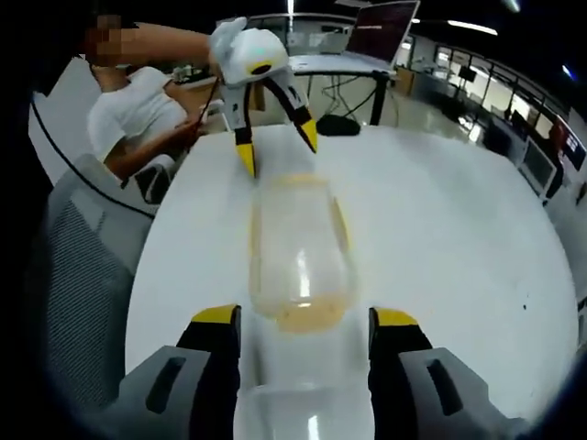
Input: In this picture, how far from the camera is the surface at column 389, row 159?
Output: 32.2 cm
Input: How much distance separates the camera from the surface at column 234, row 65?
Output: 14.2 cm
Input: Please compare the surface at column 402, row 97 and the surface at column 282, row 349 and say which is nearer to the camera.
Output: the surface at column 282, row 349
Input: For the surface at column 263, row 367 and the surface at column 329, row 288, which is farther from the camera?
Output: the surface at column 329, row 288
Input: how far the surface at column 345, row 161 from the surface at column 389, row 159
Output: 9.1 cm
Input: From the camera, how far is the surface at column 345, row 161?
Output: 31.2 cm
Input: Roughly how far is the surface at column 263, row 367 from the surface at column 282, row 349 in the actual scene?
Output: 2.5 cm
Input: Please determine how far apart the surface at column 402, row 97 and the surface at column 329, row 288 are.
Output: 470.2 cm
